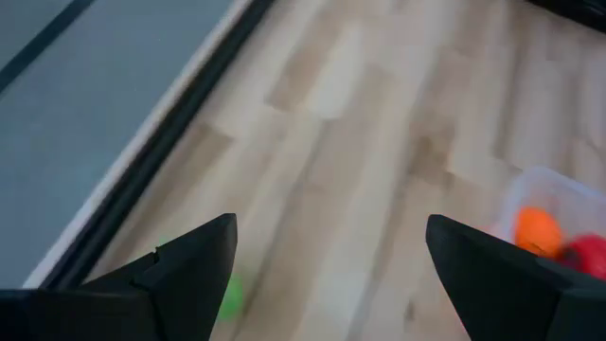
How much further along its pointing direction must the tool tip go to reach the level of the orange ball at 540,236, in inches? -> About 5.8 inches
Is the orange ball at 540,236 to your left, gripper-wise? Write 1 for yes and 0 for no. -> 0
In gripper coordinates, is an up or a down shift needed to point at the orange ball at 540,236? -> Down
